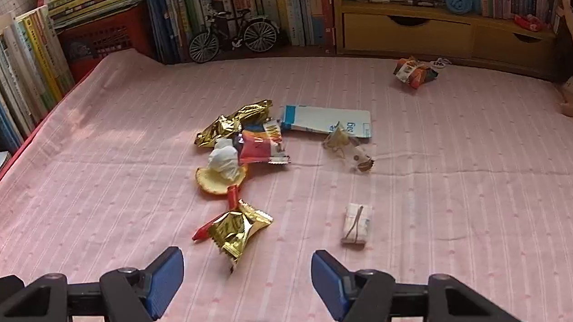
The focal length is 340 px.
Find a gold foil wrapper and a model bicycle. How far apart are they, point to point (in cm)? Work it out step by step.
Gold foil wrapper: at (255, 113), depth ≈ 45.3 cm
Model bicycle: at (258, 32), depth ≈ 62.1 cm
Offset in the image plane ≈ 19.5 cm
Depth offset = 62.1 - 45.3 = 16.8 cm
Straight-line distance = √(offset in the image plane² + depth offset²) = √(19.5² + 16.8²) = 25.7 cm
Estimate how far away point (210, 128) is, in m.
0.452
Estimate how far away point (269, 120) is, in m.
0.459
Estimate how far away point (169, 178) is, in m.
0.429
